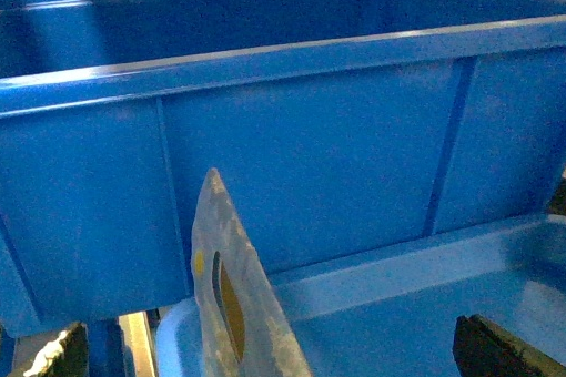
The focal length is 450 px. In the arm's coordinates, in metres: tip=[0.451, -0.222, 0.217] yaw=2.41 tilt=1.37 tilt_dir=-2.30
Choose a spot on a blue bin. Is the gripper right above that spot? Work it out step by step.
Blue bin: pixel (81, 150)
Going straight down, the gripper lands at: (275, 352)
Offset right in the image ≈ -0.088 m
Offset up in the image ≈ 0.141 m
Image right, in the arm's axes = (cos(yaw), sin(yaw)) = (cos(2.41), sin(2.41)) = (-0.744, 0.668)
Image up, in the arm's axes = (-sin(yaw), cos(yaw)) = (-0.668, -0.744)
Move = offset right × image right + offset up × image up = -0.088 × (-0.744, 0.668) + 0.141 × (-0.668, -0.744) = (-0.029, -0.164) m
Goal = tip + move = (0.451, -0.222) + (-0.029, -0.164) = (0.422, -0.386) m
Distance to move = √((-0.029)² + (-0.164)²) = 0.167 m
Lined up (within 0.02 m)? 0.167 ≥ 0.02, so no
